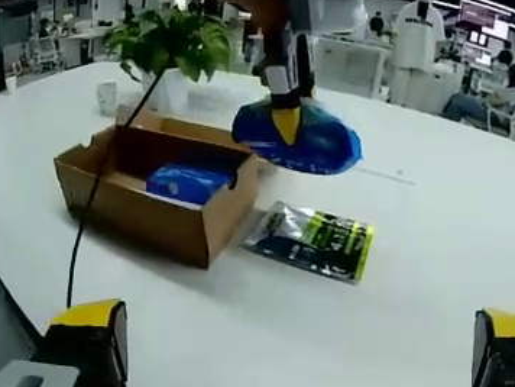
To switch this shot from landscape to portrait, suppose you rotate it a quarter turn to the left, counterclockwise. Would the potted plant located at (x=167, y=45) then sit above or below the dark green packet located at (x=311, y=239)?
Below
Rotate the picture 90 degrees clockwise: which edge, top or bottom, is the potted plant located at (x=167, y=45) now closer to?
Top
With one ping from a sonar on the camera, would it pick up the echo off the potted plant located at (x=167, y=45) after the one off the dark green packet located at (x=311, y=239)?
Yes
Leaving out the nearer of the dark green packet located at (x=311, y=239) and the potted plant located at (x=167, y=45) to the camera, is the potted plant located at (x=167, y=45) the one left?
Yes
